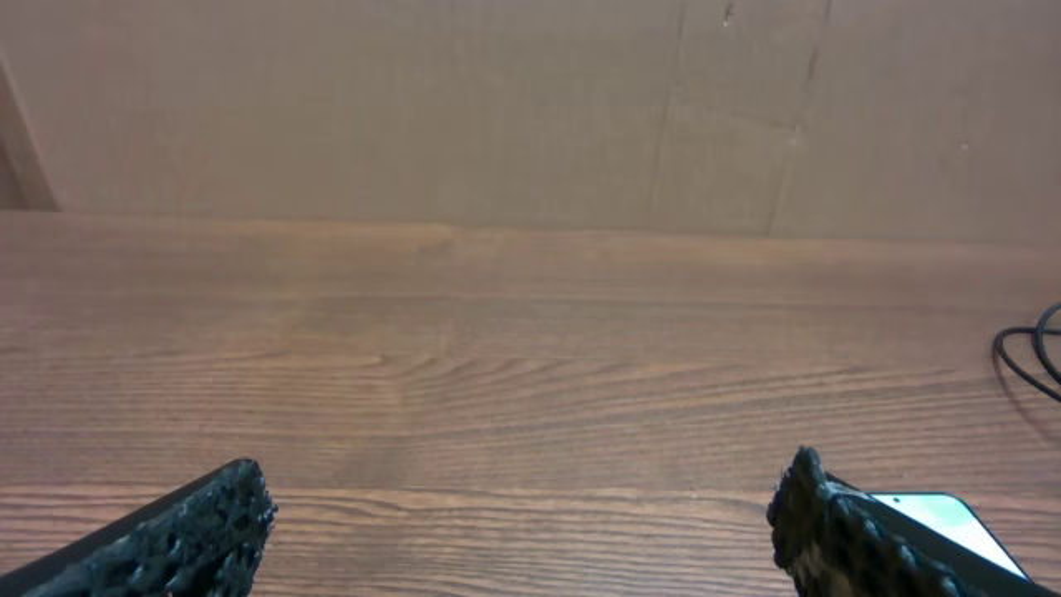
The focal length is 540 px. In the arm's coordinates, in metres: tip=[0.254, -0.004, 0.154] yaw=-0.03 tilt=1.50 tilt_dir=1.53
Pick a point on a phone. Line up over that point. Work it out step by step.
Phone: at (937, 511)
Where the gripper would land: below the image
Error right in the image ≈ 0.228 m
Error up in the image ≈ 0.126 m
Image right, in the arm's axes = (cos(yaw), sin(yaw)) = (cos(-0.03), sin(-0.03)) = (1.000, -0.030)
Image up, in the arm's axes = (-sin(yaw), cos(yaw)) = (0.030, 1.000)
Move = error right * image right + error up * image up = 0.228 * (1.000, -0.030) + 0.126 * (0.030, 1.000) = (0.232, 0.119) m
New position = tip + move = (0.254, -0.004) + (0.232, 0.119) = (0.486, 0.115) m
Distance to move = sqrt(0.232^2 + 0.119^2) = 0.261 m
Lined up to begin with (within 0.02 m)? 0.261 >= 0.02, so no
